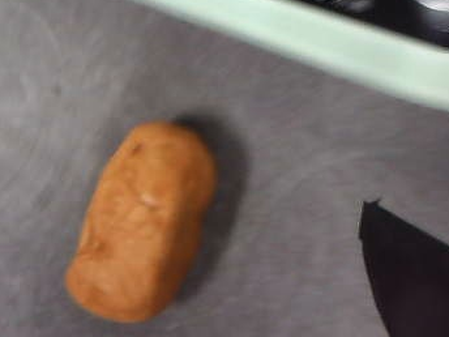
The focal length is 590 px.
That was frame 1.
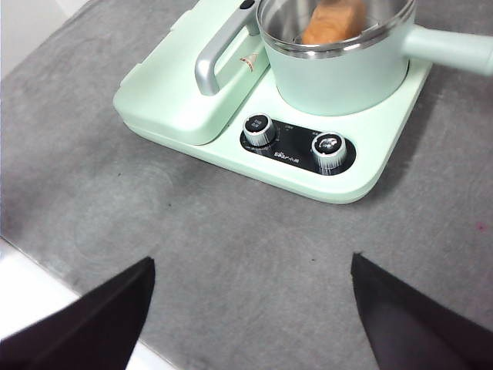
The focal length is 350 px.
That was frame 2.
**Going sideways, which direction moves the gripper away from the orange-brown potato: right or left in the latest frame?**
left

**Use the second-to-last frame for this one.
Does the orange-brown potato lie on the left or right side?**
left

